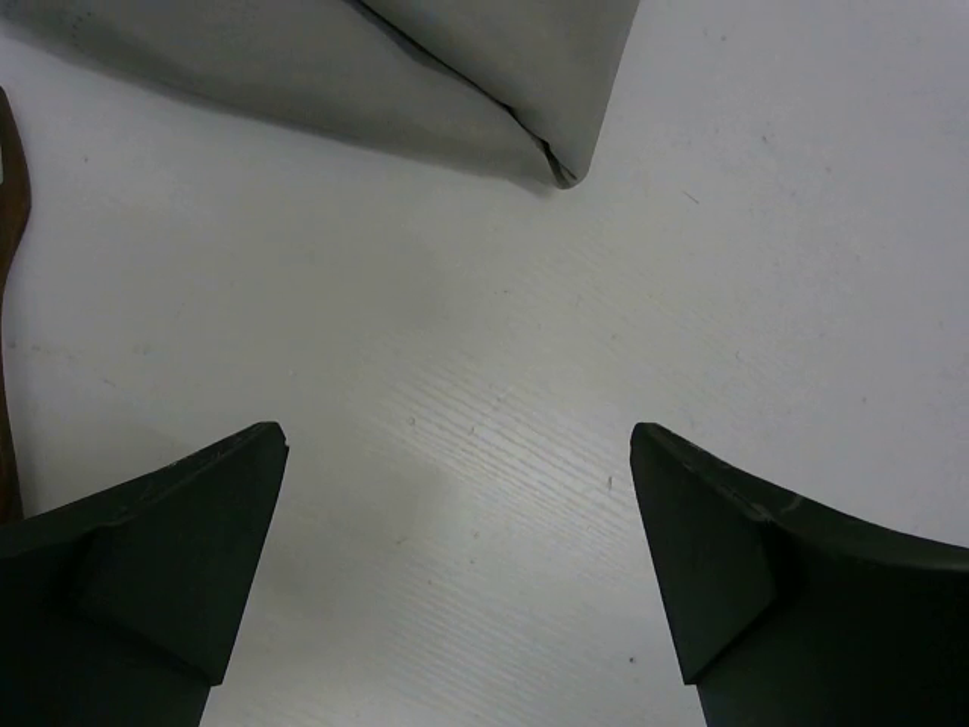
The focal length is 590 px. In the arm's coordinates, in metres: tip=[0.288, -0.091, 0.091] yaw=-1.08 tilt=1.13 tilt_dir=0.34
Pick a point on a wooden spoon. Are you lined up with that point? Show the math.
Wooden spoon: pixel (15, 180)
Going straight down, the gripper lands at: (406, 458)
Gap right in the image ≈ -0.136 m
Gap up in the image ≈ 0.090 m
Image right, in the arm's axes = (cos(yaw), sin(yaw)) = (cos(-1.08), sin(-1.08)) = (0.471, -0.882)
Image up, in the arm's axes = (-sin(yaw), cos(yaw)) = (0.882, 0.471)
Move = gap right × image right + gap up × image up = -0.136 × (0.471, -0.882) + 0.090 × (0.882, 0.471) = (0.015, 0.162) m
Goal = tip + move = (0.288, -0.091) + (0.015, 0.162) = (0.303, 0.071) m
Distance to move = √(0.015² + 0.162²) = 0.163 m
Lined up (within 0.02 m)? 0.163 ≥ 0.02, so no
